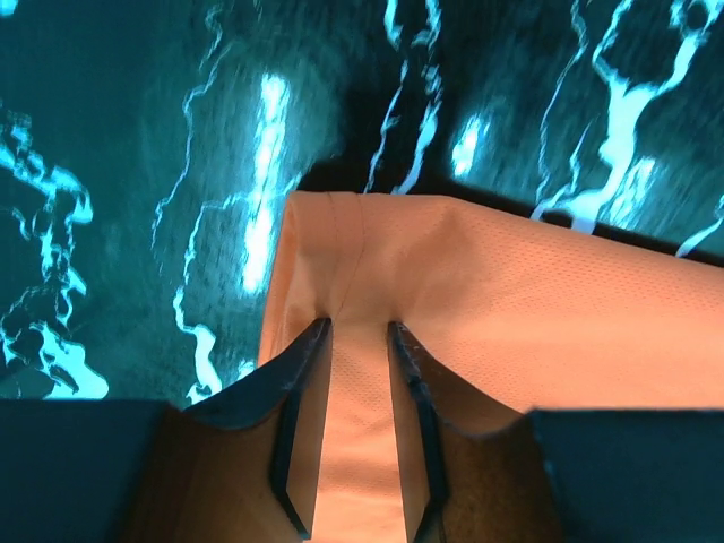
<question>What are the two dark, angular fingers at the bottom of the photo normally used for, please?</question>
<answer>They are normally used for gripping and holding objects.</answer>
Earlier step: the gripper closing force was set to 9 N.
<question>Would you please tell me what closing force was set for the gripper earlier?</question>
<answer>The gripper closing force was set to 9 N.</answer>
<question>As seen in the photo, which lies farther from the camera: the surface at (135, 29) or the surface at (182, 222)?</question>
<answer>surface at (182, 222)</answer>
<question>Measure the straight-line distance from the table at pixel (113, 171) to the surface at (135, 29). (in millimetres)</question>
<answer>40</answer>
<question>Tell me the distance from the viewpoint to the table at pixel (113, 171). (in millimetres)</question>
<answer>130</answer>
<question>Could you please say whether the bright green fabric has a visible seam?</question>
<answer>The fabric is orange, not green; yes, it does.</answer>
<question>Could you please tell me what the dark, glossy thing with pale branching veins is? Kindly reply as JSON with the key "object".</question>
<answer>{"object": "marble-patterned surface"}</answer>
